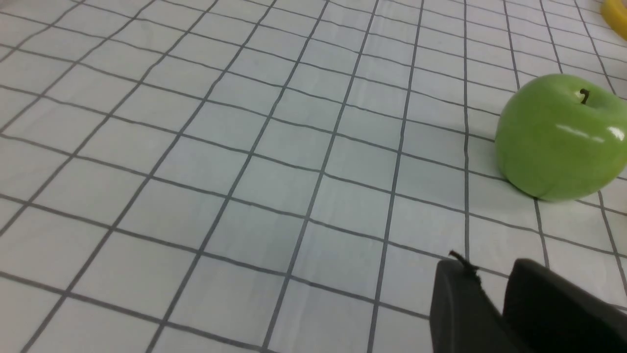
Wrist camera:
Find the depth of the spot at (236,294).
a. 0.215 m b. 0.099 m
a. 0.215 m
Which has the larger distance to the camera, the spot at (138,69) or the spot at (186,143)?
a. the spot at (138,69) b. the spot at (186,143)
a. the spot at (138,69)
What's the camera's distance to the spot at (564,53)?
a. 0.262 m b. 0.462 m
b. 0.462 m
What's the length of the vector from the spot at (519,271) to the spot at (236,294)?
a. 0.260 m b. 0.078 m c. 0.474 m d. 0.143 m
d. 0.143 m
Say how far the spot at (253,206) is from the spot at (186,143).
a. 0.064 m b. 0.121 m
a. 0.064 m
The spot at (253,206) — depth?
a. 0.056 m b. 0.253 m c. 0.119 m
b. 0.253 m
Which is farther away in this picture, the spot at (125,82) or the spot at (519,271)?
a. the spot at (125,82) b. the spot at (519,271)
a. the spot at (125,82)
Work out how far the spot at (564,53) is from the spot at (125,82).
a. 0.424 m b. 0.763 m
a. 0.424 m
